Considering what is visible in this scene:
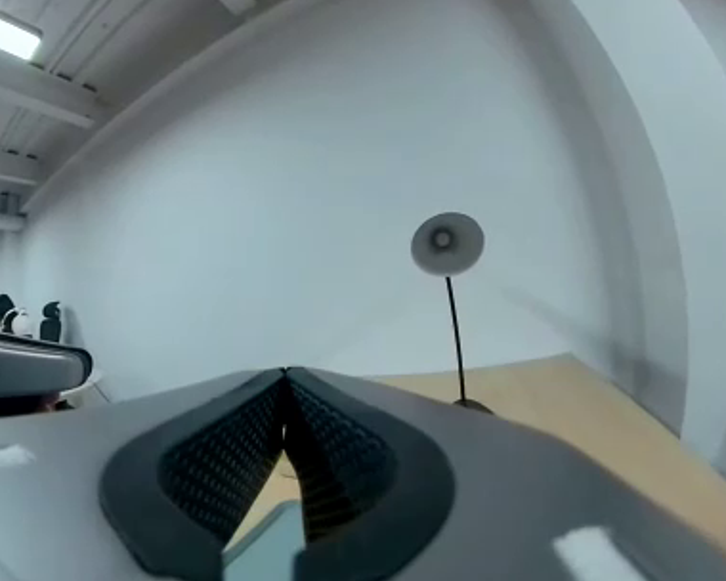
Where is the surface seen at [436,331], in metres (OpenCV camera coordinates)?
(0.268, 0.151, 1.086)

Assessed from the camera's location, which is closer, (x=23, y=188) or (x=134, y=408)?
(x=134, y=408)

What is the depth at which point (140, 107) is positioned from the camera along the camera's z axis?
4.858ft

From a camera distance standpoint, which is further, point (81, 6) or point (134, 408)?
point (81, 6)

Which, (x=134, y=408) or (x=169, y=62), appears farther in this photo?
(x=169, y=62)

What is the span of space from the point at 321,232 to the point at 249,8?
159.4cm

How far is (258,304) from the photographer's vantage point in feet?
4.11

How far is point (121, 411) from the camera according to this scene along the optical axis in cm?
5.7

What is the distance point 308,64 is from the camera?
1.18 meters

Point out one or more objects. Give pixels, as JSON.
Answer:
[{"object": "tray", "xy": [264, 560]}]

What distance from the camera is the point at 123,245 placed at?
151.5cm

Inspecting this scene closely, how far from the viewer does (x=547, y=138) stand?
0.97 meters

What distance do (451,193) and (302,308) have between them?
749mm

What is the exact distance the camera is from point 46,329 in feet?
5.50

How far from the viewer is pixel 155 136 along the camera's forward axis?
4.686ft

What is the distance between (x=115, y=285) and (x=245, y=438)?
2196 millimetres

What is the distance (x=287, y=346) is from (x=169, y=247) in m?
0.94

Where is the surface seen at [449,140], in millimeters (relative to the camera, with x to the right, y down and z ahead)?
(367, -572, 1053)
